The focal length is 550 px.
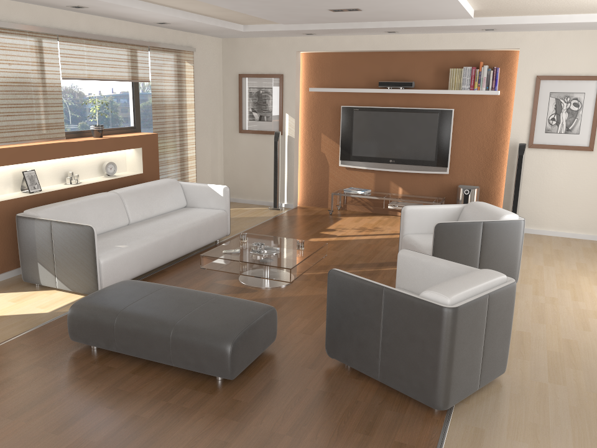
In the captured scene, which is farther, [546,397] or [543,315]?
[543,315]

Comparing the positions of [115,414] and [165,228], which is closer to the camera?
[115,414]

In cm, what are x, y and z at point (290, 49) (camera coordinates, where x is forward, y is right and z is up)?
(798, -12, 252)

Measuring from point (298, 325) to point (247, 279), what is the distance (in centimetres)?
112

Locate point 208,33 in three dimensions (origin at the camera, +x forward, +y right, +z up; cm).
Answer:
(774, -127, 267)

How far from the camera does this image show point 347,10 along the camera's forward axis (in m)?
5.28

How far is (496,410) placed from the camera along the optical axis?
3159 mm

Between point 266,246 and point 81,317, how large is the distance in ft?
6.63

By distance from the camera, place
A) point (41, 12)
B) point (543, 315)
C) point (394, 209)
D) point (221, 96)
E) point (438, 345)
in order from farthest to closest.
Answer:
1. point (221, 96)
2. point (394, 209)
3. point (41, 12)
4. point (543, 315)
5. point (438, 345)

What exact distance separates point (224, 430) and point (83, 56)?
14.8 feet

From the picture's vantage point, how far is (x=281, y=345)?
12.9ft

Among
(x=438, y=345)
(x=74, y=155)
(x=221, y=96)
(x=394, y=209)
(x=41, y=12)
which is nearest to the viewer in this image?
(x=438, y=345)

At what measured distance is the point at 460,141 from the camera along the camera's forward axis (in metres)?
7.58

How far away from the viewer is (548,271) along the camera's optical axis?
568 centimetres

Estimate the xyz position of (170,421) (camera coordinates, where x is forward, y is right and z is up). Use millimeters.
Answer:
(2987, -698, -1073)

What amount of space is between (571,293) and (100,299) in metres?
4.07

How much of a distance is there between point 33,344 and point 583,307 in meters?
4.39

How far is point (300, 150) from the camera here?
8.52 m

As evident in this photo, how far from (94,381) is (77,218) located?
2159 mm

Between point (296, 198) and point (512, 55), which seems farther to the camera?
point (296, 198)

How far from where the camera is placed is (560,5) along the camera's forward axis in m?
5.28

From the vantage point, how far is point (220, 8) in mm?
5851

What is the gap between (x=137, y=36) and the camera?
6.61m
